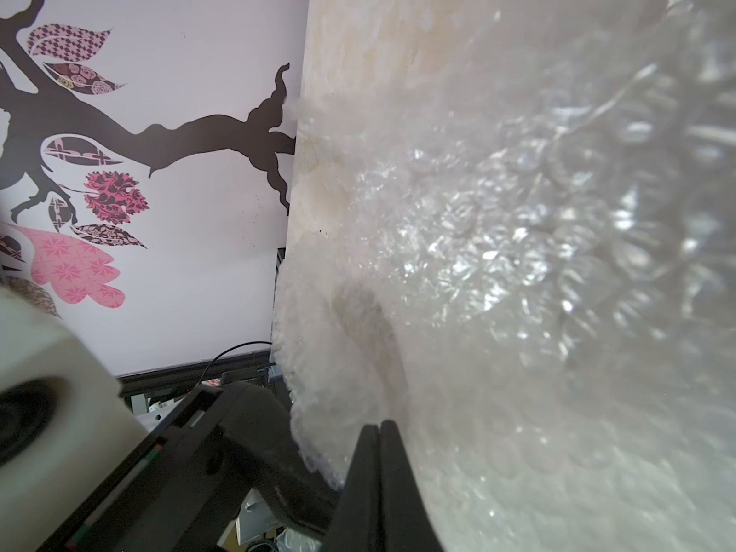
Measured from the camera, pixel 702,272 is 3.9 inches away.
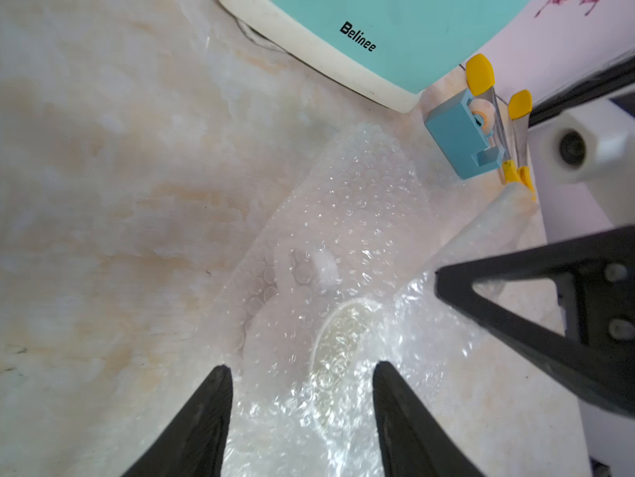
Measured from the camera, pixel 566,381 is 5.0 inches away.
